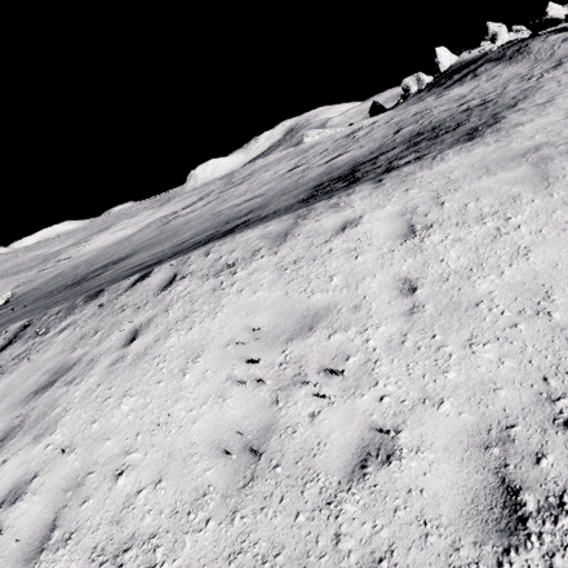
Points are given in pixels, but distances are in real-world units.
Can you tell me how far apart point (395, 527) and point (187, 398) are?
107 inches

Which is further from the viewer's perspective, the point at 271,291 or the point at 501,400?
the point at 271,291

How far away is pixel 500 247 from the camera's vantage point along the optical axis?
211 inches

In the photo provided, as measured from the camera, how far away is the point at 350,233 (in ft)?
22.3

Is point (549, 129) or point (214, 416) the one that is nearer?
point (214, 416)

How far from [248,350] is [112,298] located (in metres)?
3.94

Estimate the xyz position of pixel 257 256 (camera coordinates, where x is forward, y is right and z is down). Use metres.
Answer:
(7.07, -0.46, -0.47)

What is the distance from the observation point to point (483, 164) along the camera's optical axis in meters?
7.78

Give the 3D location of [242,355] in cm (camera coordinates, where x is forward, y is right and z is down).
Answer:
(516, -53, 90)

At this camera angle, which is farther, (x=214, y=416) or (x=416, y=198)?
(x=416, y=198)

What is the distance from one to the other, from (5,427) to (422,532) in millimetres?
5770

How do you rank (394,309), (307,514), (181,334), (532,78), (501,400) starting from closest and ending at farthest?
(307,514)
(501,400)
(394,309)
(181,334)
(532,78)

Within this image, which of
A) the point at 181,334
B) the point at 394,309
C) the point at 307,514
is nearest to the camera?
the point at 307,514

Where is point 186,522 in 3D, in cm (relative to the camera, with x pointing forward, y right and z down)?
(363, -87, 211)

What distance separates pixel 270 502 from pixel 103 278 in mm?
9645

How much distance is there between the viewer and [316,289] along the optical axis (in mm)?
5809

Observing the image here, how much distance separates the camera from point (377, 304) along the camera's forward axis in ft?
17.1

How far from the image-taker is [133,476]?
164 inches

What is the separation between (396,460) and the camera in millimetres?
3427

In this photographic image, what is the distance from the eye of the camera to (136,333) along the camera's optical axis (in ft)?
20.9

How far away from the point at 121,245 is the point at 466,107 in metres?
16.1

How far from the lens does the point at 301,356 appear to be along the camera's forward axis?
4843 mm

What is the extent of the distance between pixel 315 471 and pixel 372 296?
2.45 meters
